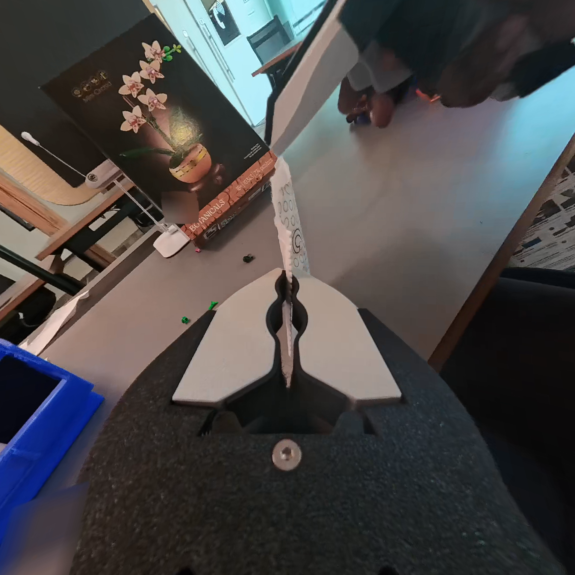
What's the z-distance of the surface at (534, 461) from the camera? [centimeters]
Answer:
17.2 cm
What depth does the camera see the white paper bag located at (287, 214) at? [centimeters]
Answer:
11.8 cm
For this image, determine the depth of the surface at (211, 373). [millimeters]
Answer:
71 mm
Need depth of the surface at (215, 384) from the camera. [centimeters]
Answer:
6.8 cm
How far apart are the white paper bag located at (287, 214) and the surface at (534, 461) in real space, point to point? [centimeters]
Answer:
24.3 cm
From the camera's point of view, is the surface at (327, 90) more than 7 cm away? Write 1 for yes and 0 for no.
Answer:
1
